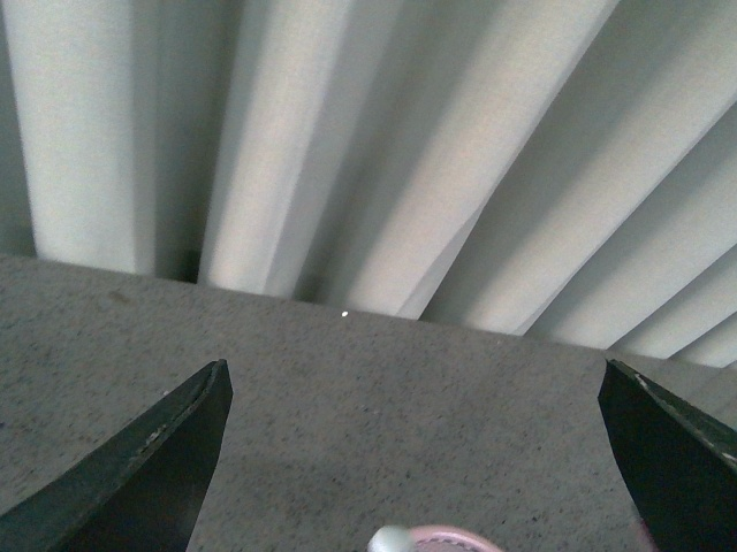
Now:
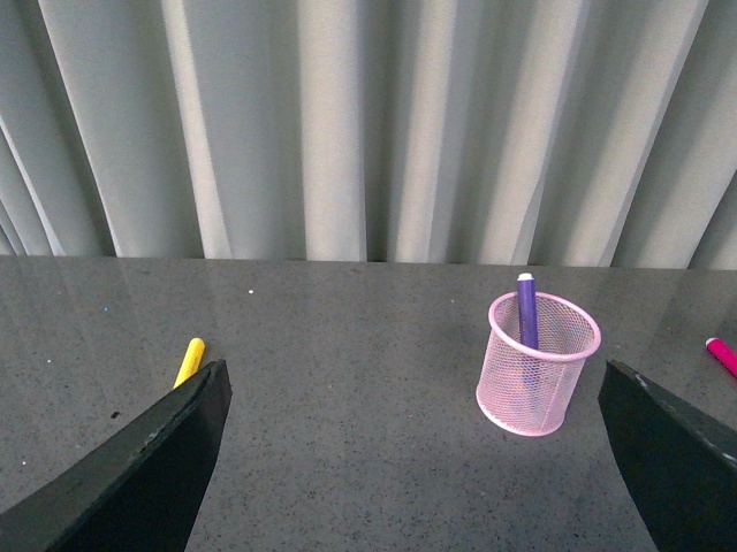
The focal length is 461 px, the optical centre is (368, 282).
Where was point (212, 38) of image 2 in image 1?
out of view
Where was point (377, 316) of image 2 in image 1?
[119, 431]
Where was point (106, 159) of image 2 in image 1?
out of view
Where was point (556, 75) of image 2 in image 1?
[568, 27]
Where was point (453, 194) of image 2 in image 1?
[326, 194]
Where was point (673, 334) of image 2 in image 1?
[606, 489]
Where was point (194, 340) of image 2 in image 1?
out of view
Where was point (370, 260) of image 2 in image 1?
[163, 269]
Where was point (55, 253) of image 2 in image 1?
out of view
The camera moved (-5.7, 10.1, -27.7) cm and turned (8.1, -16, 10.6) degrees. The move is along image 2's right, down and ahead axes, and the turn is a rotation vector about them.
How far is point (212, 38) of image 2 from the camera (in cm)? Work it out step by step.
Match in image 1: out of view, so can't triangulate
Depth by eye ≈ 49.8 cm
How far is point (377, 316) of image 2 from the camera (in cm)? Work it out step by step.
Match in image 1: (119, 431)
Lens distortion: small
Without the rotation = (119, 431) rotated by (-8.1, 16, -10.6) degrees = (292, 520)
Shift in y = 520 - 316 = 204 px
Pixels from centre = 520 - 282 = 238 px
Depth = (focal length × move down - pixels from centre × move ahead) / shift = (461 × 10.1 - 238 × (-27.7)) / 204 = (4656.1 - (-6592.6)) / 204 = 11248.7 / 204 = 55.1 cm
